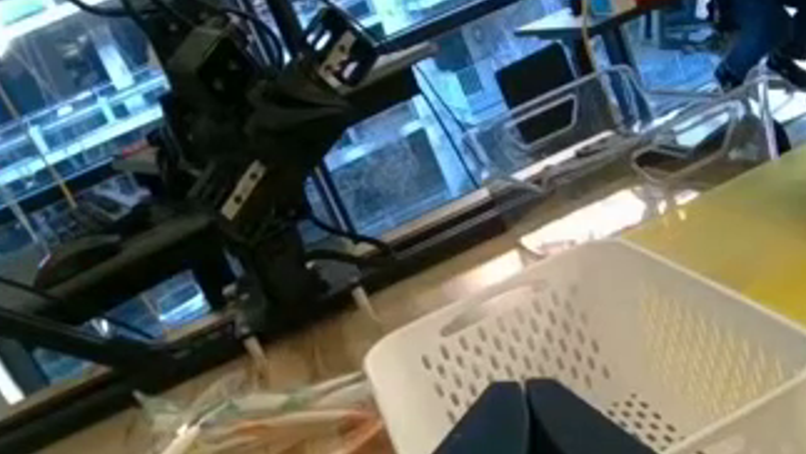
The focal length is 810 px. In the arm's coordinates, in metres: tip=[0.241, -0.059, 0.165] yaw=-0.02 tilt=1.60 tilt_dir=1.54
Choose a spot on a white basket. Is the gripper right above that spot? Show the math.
White basket: at (605, 320)
Where the gripper would land: below the image
Error right in the image ≈ 0.020 m
Error up in the image ≈ 0.310 m
Image right, in the arm's axes = (cos(yaw), sin(yaw)) = (cos(-0.02), sin(-0.02)) = (1.000, -0.020)
Image up, in the arm's axes = (-sin(yaw), cos(yaw)) = (0.020, 1.000)
Move = error right × image right + error up × image up = 0.020 × (1.000, -0.020) + 0.310 × (0.020, 1.000) = (0.026, 0.310) m
Goal = tip + move = (0.241, -0.059) + (0.026, 0.310) = (0.267, 0.251) m
Distance to move = √(0.026² + 0.310²) = 0.311 m
Lined up (within 0.02 m)? 0.311 ≥ 0.02, so no
